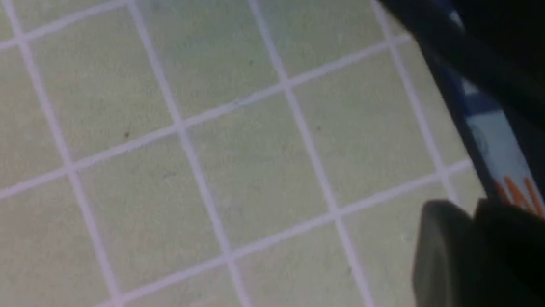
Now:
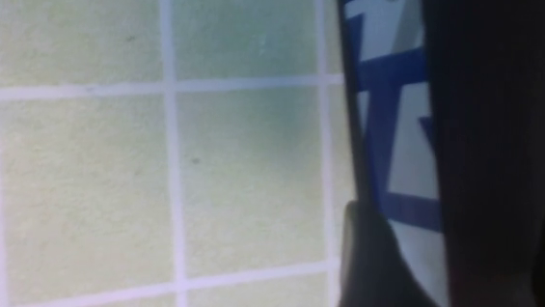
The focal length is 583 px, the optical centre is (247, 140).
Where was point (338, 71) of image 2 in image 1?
[402, 33]
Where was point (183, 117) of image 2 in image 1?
[301, 101]
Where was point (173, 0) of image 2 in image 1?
[270, 27]
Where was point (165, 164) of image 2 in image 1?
[299, 136]
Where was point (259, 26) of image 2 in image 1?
[334, 22]
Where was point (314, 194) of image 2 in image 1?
[413, 125]
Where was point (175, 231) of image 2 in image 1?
[320, 178]
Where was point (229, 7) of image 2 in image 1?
[308, 17]
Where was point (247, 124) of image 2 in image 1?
[346, 92]
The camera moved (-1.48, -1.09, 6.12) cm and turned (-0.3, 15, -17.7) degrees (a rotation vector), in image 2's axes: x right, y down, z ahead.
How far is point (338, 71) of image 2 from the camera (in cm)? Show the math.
In image 1: (402, 33)
Lens distortion: small
With the camera's turn undone = (402, 33) rotated by (0.3, -15, 17.7) degrees = (273, 61)
Shift in x = 273 - 338 = -65 px
Pixels from centre = 273 - 247 = 26 px
Depth = (focal length * move right - pixels from centre * move ahead) / shift = (583 * (-1.48) - 26 * 6.12) / (-65) = (-862.84 - 159.12) / (-65) = -1021.96 / (-65) = 15.7 cm
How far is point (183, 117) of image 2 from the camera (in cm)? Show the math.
In image 1: (301, 101)
Lens distortion: small
With the camera's turn undone = (301, 101) rotated by (0.3, -15, 17.7) degrees = (160, 92)
Shift in y = 92 - 117 = -25 px
Pixels from centre = 92 - 140 = -48 px
Depth = (focal length * move down - pixels from centre * move ahead) / shift = (583 * (-1.09) - (-48) * 6.12) / (-25) = (-635.47 - (-293.76)) / (-25) = -341.71 / (-25) = 13.7 cm
